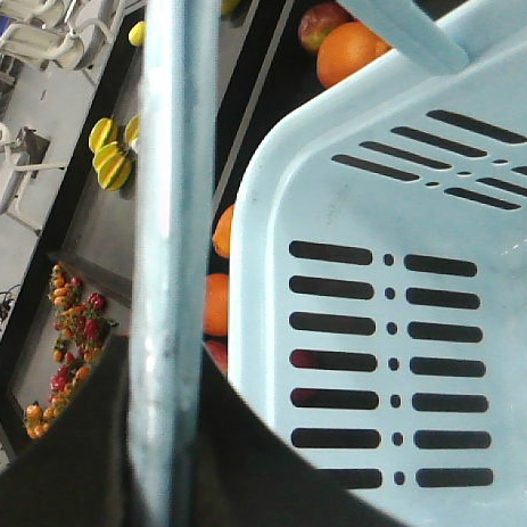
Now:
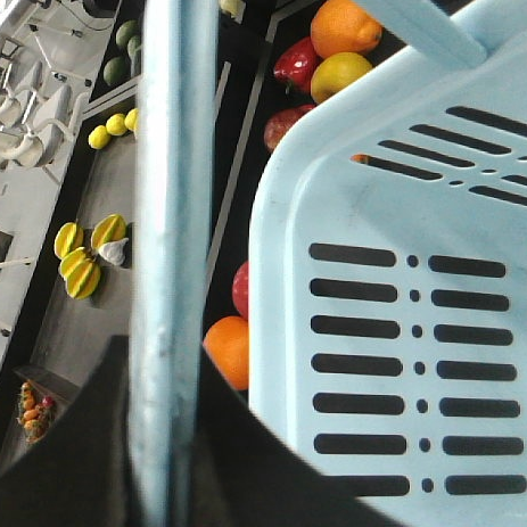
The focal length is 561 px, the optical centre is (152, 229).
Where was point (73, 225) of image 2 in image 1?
[108, 121]
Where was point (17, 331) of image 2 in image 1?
[51, 219]
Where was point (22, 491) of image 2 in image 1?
on the gripper
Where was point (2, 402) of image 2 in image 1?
[35, 281]
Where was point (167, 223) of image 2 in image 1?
moved
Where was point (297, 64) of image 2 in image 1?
out of view
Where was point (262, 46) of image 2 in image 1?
out of view
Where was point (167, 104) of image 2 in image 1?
moved
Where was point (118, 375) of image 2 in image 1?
on the gripper
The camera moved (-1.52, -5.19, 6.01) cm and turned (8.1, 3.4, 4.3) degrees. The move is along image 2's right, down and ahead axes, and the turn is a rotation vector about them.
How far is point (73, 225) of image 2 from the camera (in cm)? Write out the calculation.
Match in image 1: (108, 121)
Lens distortion: small
Corrected for the turn = (108, 121) rotated by (-8.1, -3.4, -4.3) degrees = (70, 206)
Parallax in y = 206 - 225 = -19 px
Pixels from centre = 206 - 229 = -23 px
Depth = (focal length × move down - pixels from centre × move ahead) / parallax = (561 × (-5.19) - (-23) × 6.01) / (-19) = (-2911.59 - (-138.23)) / (-19) = -2773.36 / (-19) = 146.0 cm
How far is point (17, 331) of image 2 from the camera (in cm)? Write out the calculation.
Match in image 1: (51, 219)
Lens distortion: small
Corrected for the turn = (51, 219) rotated by (-8.1, -3.4, -4.3) degrees = (18, 308)
Parallax in y = 308 - 331 = -23 px
Pixels from centre = 308 - 229 = 79 px
Depth = (focal length × move down - pixels from centre × move ahead) / parallax = (561 × (-5.19) - 79 × 6.01) / (-23) = (-2911.59 - 474.79) / (-23) = -3386.38 / (-23) = 147.2 cm
